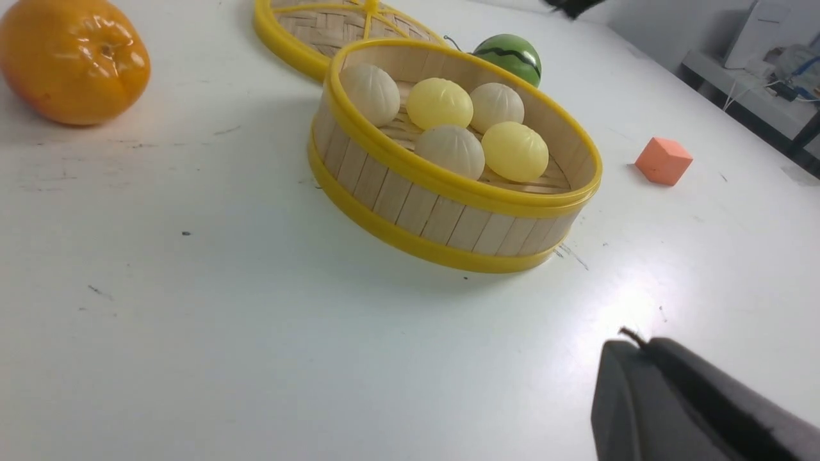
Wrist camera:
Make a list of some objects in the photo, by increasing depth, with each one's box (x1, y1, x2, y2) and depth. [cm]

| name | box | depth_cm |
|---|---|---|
| orange pumpkin | [0, 0, 151, 125] | 32.6 |
| round bamboo steamer basket | [309, 39, 602, 273] | 37.1 |
| yellow bun | [482, 122, 549, 182] | 43.5 |
| yellow bun | [406, 77, 473, 130] | 44.8 |
| yellow bamboo steamer lid | [254, 0, 446, 81] | 53.8 |
| green striped watermelon | [472, 34, 541, 87] | 56.2 |
| orange cube | [635, 138, 693, 186] | 60.6 |

